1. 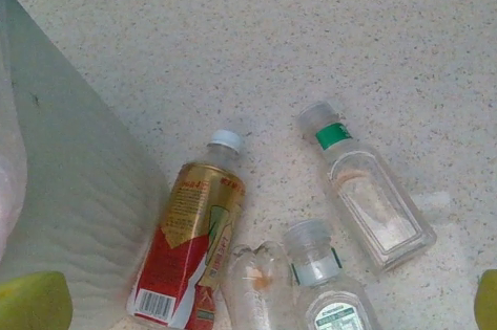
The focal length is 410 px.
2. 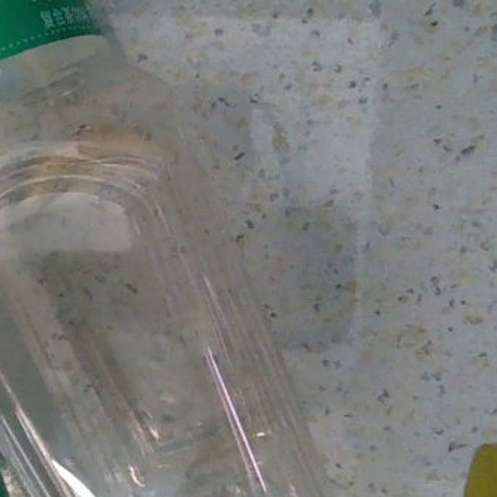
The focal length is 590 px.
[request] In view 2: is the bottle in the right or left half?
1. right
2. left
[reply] 2
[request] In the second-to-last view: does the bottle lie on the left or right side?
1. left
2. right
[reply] 2
